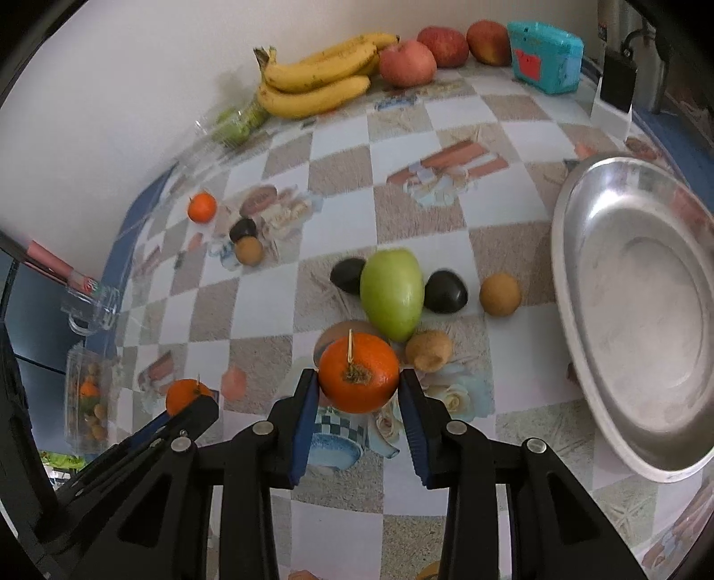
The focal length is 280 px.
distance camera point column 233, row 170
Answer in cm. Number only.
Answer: 32.0
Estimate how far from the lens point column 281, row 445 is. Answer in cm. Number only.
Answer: 7.3
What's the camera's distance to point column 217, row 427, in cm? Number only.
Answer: 19.3
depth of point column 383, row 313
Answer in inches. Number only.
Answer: 5.7
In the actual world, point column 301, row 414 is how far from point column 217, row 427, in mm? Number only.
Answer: 156
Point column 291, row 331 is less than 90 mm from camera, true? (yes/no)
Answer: No.
